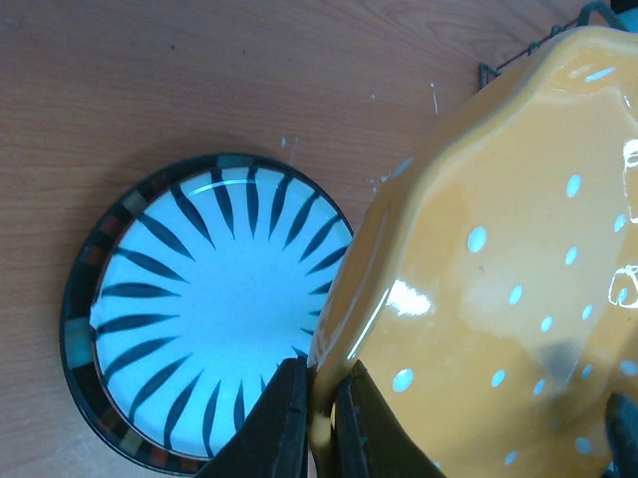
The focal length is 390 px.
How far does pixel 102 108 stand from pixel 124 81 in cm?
2.3

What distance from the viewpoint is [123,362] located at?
0.23 metres

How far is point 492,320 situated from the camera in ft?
0.46

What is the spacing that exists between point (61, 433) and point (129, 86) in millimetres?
222

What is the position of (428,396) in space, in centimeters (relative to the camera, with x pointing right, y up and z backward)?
(3.8, -5.3, -13.2)

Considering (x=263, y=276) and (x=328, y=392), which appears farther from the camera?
(x=263, y=276)

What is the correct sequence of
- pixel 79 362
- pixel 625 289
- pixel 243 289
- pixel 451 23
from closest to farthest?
pixel 625 289 < pixel 79 362 < pixel 243 289 < pixel 451 23

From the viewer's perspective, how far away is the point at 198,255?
0.853 ft

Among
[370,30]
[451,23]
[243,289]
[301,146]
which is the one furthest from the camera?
[451,23]

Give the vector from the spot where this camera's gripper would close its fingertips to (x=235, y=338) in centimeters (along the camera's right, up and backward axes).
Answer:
(-5.8, -3.5, -18.3)

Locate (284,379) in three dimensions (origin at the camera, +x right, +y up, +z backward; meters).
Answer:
(-0.006, -0.028, -0.078)

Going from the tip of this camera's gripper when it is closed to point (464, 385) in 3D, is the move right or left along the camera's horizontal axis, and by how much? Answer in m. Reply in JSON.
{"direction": "right", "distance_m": 0.052}

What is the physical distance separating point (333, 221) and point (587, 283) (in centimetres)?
18.6

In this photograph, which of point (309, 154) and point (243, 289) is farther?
point (309, 154)

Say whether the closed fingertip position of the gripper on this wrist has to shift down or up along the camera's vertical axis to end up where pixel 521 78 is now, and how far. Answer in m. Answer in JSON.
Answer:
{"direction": "up", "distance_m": 0.077}

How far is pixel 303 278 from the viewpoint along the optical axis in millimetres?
306

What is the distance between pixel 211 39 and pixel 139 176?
4.54 inches

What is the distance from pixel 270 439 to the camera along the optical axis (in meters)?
0.06

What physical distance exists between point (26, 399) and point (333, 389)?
0.23 metres

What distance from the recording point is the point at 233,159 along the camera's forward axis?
0.879 feet

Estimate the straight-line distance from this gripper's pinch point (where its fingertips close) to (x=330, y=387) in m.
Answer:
0.02

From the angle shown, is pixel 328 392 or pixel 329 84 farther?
pixel 329 84

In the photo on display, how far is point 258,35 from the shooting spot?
0.997 ft

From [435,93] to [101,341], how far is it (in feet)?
1.29

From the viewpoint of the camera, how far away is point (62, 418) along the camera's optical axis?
0.24m

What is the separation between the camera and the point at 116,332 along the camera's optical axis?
0.756 ft

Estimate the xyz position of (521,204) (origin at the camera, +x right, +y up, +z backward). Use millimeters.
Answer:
(70, 12, -133)
